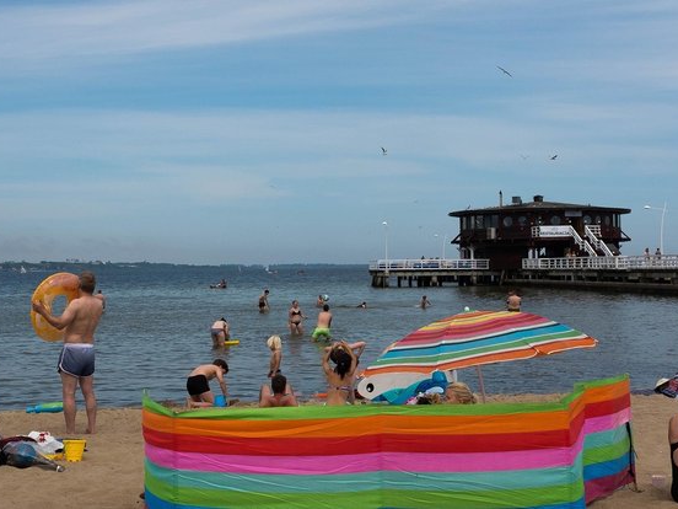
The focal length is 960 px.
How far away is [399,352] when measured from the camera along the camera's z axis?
9090 millimetres

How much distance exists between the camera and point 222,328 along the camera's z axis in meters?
24.6

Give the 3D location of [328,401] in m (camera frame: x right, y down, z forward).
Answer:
(-0.11, 1.58, 10.31)

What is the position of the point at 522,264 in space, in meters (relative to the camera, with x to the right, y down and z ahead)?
(13.02, 0.74, 68.35)

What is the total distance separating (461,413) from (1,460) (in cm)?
477

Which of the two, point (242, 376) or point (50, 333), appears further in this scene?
point (242, 376)

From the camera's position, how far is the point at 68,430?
10435 millimetres

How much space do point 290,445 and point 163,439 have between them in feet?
2.95

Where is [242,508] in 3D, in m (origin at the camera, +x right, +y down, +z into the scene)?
(-0.63, 1.64, 6.18)

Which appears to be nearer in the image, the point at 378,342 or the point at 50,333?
the point at 50,333

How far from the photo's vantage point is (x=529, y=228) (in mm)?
67799

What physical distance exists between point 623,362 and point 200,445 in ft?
53.1

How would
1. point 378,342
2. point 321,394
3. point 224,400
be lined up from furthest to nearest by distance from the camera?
point 378,342
point 321,394
point 224,400

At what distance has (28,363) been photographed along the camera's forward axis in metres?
21.7

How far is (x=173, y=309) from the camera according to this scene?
4959cm

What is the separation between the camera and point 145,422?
21.8ft

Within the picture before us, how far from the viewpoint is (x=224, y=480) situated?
618 cm

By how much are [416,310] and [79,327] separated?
33718 millimetres

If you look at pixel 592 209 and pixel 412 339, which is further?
pixel 592 209

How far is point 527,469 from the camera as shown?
619 centimetres

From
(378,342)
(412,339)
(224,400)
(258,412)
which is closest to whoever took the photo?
(258,412)

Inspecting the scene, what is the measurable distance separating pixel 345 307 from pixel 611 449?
128 ft

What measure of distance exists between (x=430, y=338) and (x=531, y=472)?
2.70 metres
